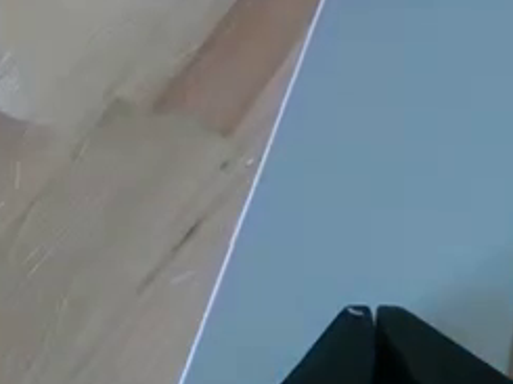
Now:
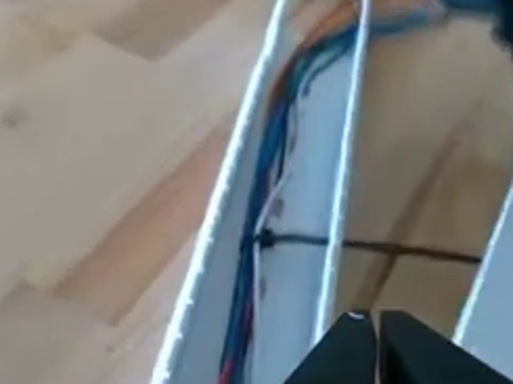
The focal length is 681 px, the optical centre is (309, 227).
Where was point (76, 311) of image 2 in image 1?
[180, 127]
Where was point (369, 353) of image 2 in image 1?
on the gripper
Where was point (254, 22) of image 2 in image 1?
out of view
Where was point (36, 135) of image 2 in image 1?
out of view
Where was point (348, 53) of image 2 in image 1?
out of view
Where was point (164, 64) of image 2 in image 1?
out of view
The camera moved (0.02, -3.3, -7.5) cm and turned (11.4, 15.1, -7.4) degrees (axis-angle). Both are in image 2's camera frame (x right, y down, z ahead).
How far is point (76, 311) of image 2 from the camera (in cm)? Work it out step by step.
Same point in image 1: (180, 127)
Lens distortion: small
Without the rotation = (180, 127) rotated by (-11.4, -15.1, 7.4) degrees = (-11, 232)
Shift in x = -11 - 76 = -87 px
Pixels from centre = -11 - 309 = -320 px
Depth = (focal length · move right - pixels from centre · move ahead) / shift = (681 · 0.02 - (-320) · (-7.5)) / (-87) = (13.62 - 2400) / (-87) = -2386.38 / (-87) = 27.4 cm
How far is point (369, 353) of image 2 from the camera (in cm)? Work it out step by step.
Same point in image 1: it moves with the camera, so can't triangulate
Depth ≈ 8.7 cm
